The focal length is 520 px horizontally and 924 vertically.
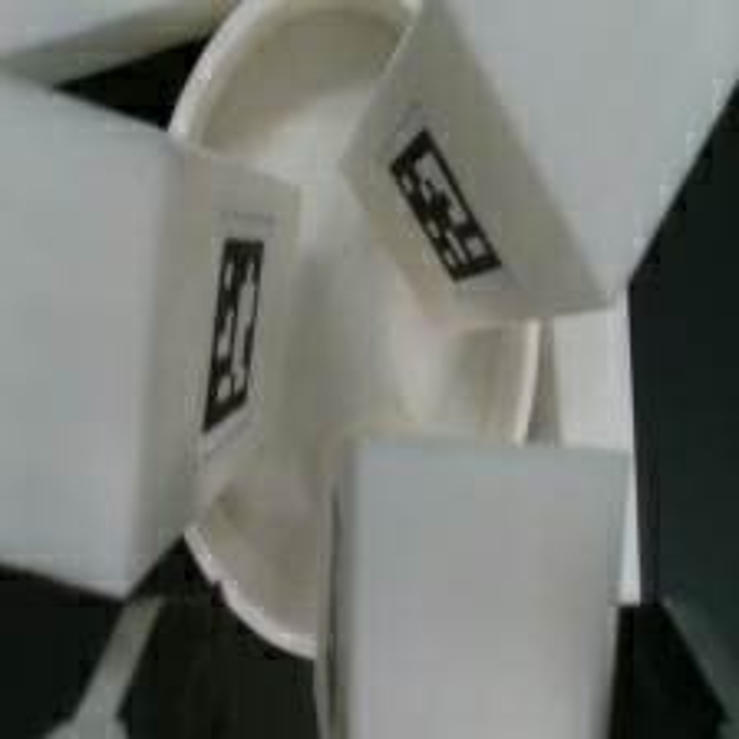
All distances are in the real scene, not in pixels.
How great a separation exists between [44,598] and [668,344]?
0.203 meters

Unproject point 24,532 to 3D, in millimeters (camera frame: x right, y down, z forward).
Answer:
(-45, 12, 67)

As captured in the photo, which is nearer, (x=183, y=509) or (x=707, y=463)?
(x=183, y=509)

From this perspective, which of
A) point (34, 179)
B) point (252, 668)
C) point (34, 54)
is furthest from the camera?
point (252, 668)

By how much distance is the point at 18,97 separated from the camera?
0.063 metres

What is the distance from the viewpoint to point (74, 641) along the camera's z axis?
0.162 meters

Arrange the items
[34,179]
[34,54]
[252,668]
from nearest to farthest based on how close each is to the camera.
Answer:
[34,179], [34,54], [252,668]

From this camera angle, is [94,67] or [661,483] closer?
[94,67]

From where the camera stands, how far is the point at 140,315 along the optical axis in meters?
0.066

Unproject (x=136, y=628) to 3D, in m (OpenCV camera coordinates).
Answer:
(-0.034, 0.021, 0.075)

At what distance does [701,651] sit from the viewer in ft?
0.230

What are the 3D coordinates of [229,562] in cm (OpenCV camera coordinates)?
(-3.8, 3.0, 13.8)

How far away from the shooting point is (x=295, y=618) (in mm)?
140

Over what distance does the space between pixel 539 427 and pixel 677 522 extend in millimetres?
68

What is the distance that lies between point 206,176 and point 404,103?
0.108 ft

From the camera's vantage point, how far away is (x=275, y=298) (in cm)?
11.8

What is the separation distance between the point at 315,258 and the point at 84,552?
88 millimetres

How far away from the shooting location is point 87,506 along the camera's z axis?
0.222ft

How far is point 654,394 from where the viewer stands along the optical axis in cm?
17.5

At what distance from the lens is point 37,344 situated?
0.066 meters

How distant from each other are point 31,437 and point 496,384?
0.115 m

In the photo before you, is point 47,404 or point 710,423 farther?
point 710,423
